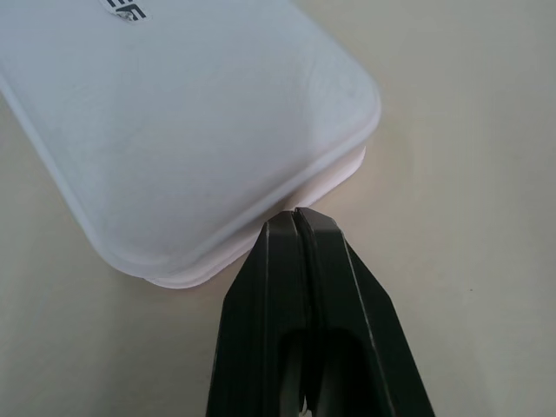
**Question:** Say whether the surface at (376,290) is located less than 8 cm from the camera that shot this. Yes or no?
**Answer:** yes

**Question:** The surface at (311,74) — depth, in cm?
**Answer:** About 10.1 cm from the camera.

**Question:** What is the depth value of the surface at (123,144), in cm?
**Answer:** The surface at (123,144) sits about 9.2 cm away.

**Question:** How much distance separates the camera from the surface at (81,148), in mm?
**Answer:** 92 mm, roughly.

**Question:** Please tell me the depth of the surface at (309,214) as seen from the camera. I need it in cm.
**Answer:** I'd say 7.4 cm.

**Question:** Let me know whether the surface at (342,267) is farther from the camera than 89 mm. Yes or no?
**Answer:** no

